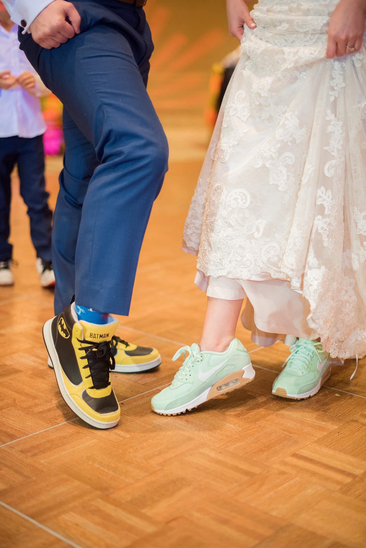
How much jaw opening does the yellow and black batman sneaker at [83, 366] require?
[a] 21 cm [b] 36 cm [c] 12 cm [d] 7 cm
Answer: [c]
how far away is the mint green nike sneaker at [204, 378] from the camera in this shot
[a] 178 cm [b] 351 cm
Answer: [a]
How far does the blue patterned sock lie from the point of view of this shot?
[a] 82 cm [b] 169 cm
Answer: [b]
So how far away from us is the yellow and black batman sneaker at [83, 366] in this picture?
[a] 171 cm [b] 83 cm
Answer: [a]
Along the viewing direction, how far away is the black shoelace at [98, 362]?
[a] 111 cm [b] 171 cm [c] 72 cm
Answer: [b]
